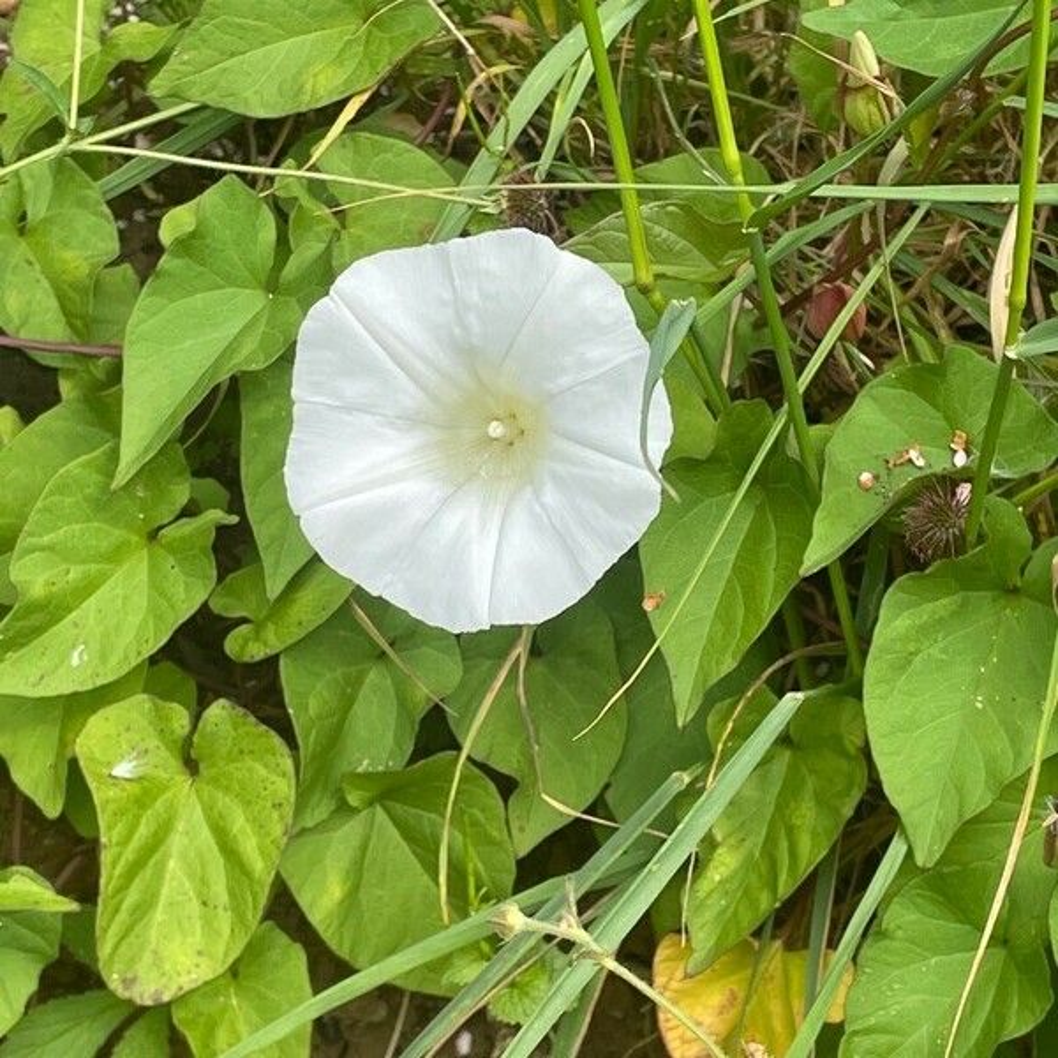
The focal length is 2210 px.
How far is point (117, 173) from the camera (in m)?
0.434
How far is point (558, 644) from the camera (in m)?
0.415
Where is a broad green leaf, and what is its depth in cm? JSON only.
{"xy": [956, 685], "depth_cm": 36.1}
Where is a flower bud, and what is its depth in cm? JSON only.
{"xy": [864, 90], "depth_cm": 37.5}
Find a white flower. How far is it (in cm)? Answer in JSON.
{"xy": [473, 427], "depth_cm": 38.6}
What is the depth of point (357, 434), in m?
0.376
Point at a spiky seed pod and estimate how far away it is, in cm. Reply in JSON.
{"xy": [937, 519], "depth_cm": 36.9}
